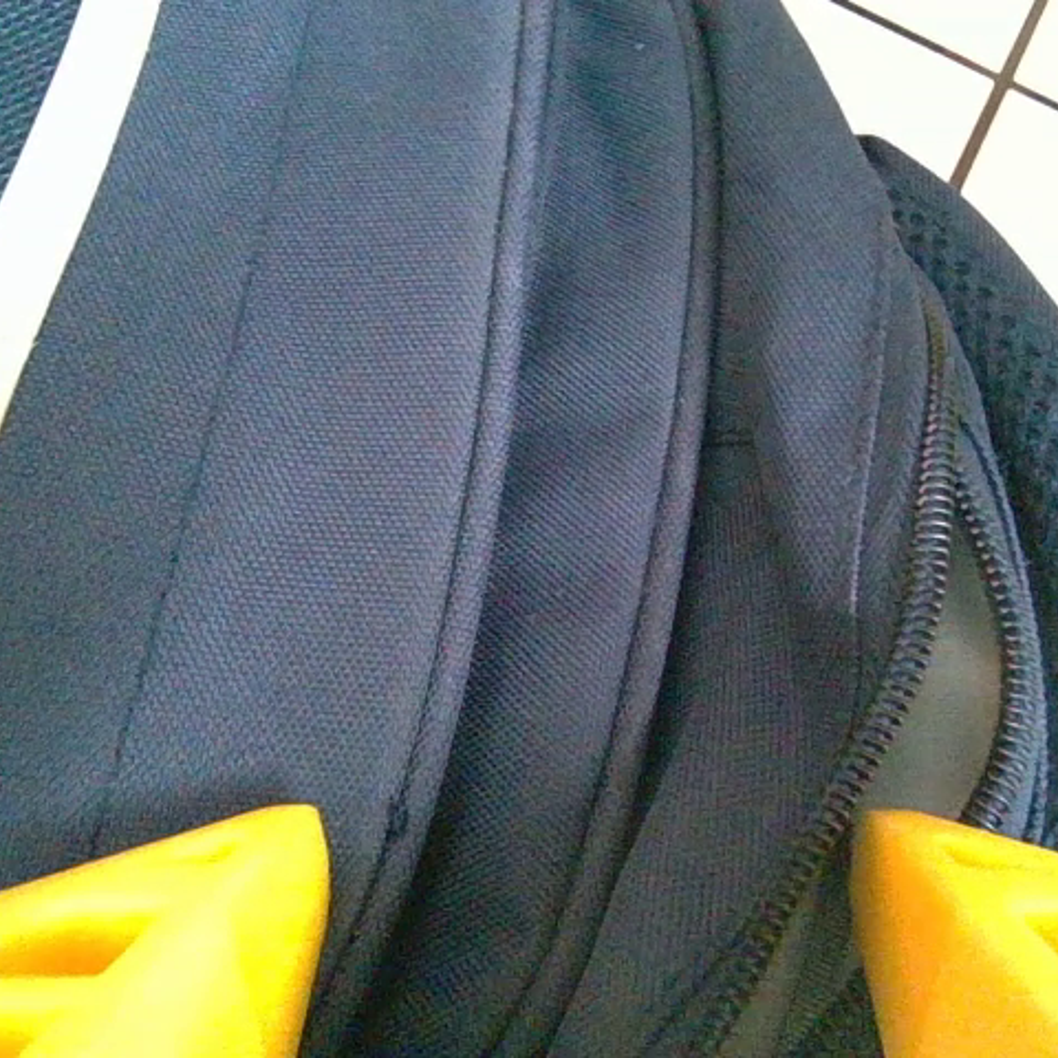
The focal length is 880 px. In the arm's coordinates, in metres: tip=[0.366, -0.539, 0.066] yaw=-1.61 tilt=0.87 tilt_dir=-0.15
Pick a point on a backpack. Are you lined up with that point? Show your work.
Backpack: pixel (543, 441)
Going straight down, the gripper lands at: (580, 856)
Error right in the image ≈ -0.006 m
Error up in the image ≈ 0.051 m
Image right, in the arm's axes = (cos(yaw), sin(yaw)) = (cos(-1.61), sin(-1.61)) = (-0.039, -0.999)
Image up, in the arm's axes = (-sin(yaw), cos(yaw)) = (0.999, -0.039)
Move = error right · image right + error up · image up = -0.006 · (-0.039, -0.999) + 0.051 · (0.999, -0.039) = (0.051, 0.004) m
New position = tip + move = (0.366, -0.539) + (0.051, 0.004) = (0.417, -0.535) m
Length of the move = √(0.051² + 0.004²) = 0.051 m
Lined up (within 0.02 m)? 0.051 ≥ 0.02, so no
